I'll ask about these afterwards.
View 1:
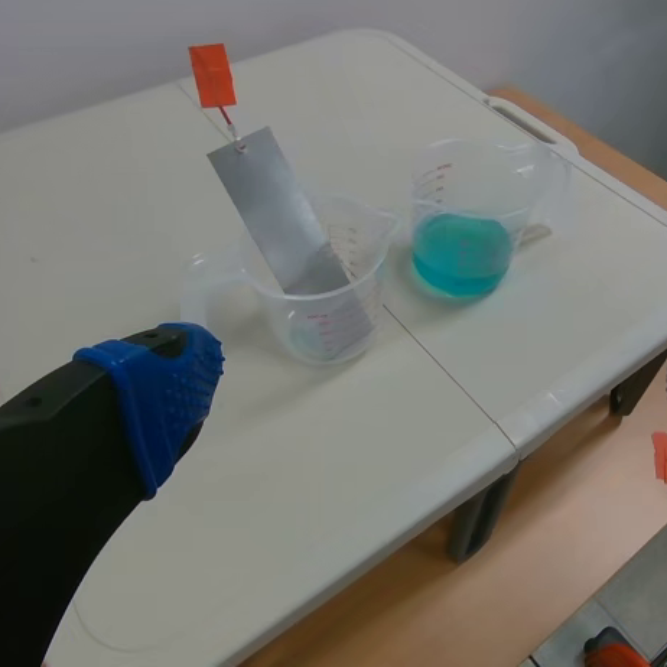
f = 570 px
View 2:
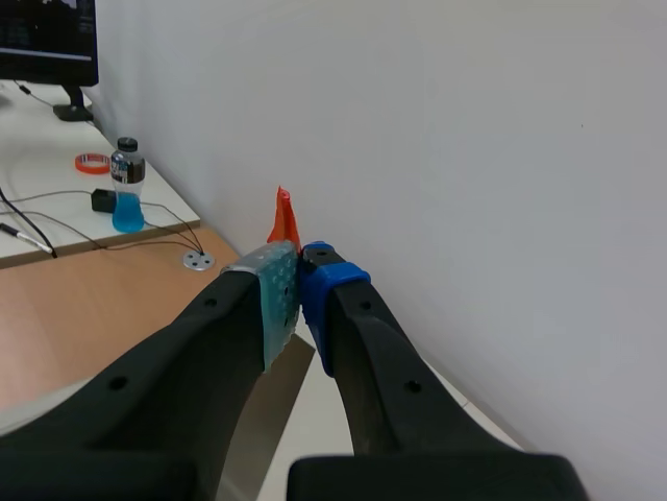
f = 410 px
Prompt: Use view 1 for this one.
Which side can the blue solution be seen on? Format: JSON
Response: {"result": "right"}

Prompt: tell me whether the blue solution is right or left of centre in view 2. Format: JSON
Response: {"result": "left"}

